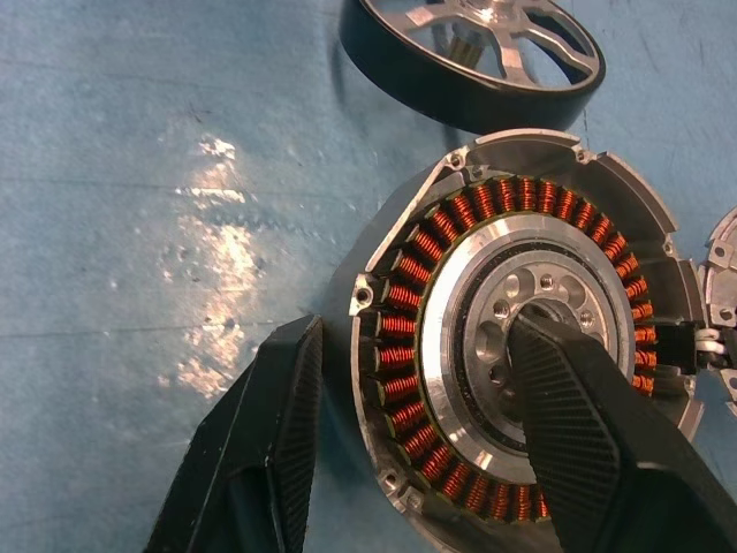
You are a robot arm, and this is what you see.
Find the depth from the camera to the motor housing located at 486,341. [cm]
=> 10.7 centimeters.
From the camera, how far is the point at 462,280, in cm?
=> 10.2 centimeters.
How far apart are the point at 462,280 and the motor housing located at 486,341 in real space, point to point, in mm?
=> 16 millimeters.
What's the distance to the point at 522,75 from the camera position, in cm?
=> 12.0 centimeters.
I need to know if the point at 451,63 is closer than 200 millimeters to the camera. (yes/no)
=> Yes.
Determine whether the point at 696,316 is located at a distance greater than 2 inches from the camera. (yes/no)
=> Yes.
